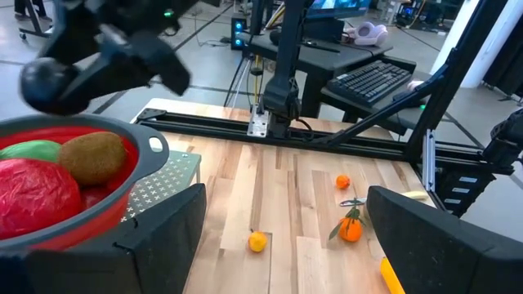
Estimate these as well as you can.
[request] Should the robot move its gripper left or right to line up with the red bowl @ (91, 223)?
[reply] left
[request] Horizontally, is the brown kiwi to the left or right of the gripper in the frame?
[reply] left
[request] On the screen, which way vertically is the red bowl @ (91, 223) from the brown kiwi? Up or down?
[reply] down
